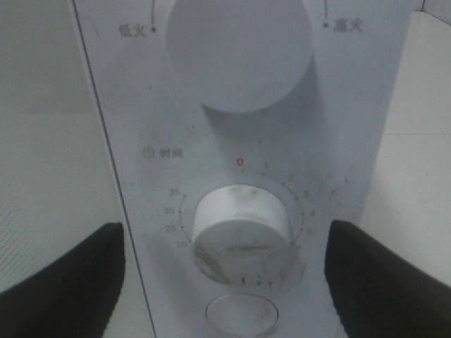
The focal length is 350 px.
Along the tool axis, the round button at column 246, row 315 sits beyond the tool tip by 3.2cm.
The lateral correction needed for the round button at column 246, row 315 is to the right.
